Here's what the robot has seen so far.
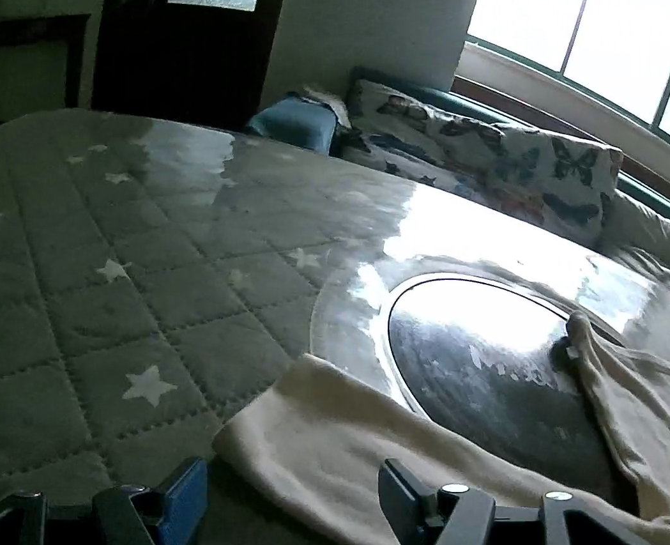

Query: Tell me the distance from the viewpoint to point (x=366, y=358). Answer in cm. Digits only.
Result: 24.9
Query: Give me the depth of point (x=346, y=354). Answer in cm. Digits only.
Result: 24.6
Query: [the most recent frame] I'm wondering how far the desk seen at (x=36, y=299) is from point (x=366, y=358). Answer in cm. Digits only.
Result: 17.8
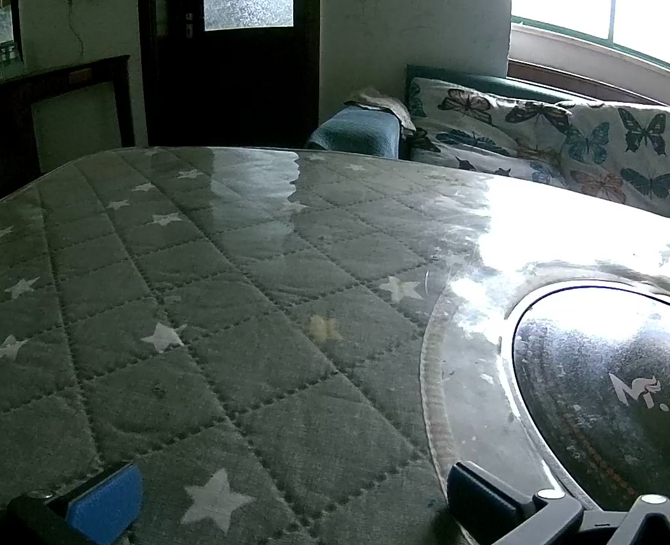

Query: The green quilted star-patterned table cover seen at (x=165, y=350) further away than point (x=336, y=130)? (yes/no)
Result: no
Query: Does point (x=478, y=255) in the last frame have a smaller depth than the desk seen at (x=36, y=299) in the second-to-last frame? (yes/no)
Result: no
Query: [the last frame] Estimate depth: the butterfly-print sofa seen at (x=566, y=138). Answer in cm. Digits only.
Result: 151.7
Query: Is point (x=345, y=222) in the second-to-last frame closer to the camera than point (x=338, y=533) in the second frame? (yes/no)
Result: no
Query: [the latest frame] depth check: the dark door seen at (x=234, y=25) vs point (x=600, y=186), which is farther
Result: dark door seen at (x=234, y=25)
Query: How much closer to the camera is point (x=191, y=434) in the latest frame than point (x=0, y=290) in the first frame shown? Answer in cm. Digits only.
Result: 5.0
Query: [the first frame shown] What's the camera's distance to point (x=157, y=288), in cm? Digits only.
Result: 25.0
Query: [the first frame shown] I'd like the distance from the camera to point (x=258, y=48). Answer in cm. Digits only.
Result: 191.8
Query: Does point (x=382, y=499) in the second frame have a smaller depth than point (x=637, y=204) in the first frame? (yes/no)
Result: yes
